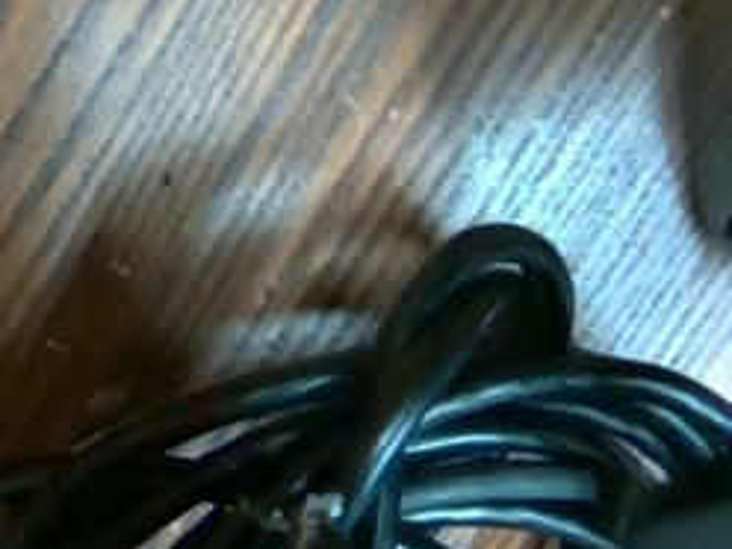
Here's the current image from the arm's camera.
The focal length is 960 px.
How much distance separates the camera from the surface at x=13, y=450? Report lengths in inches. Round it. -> 5 inches
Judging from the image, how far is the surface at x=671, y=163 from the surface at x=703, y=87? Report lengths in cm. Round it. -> 1 centimeter
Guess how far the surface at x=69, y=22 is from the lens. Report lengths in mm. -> 104 millimeters
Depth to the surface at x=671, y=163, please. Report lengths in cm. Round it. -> 15 centimeters
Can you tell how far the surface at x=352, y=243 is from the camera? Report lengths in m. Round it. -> 0.13 meters
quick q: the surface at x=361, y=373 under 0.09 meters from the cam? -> No
